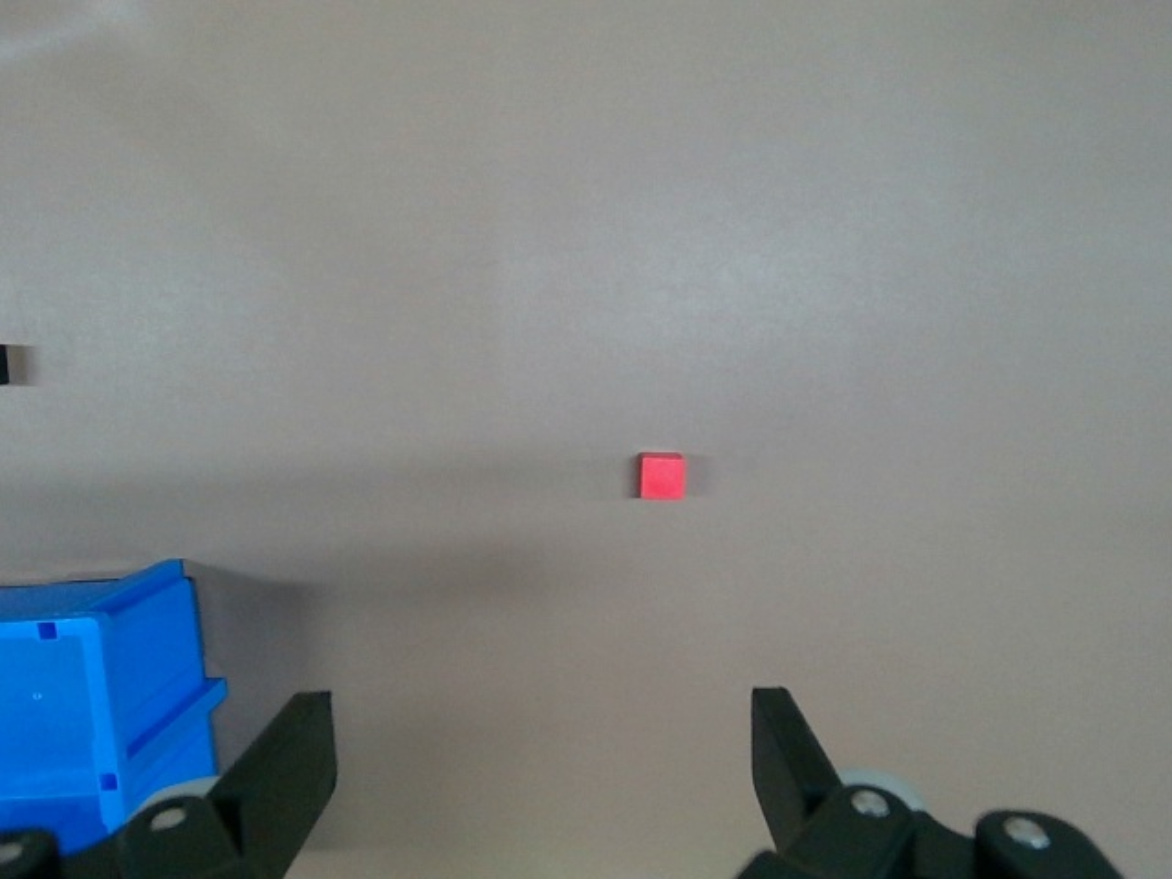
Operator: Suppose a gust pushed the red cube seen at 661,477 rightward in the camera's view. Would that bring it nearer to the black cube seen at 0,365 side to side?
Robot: No
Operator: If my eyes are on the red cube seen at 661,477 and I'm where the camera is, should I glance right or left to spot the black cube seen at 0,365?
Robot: Left
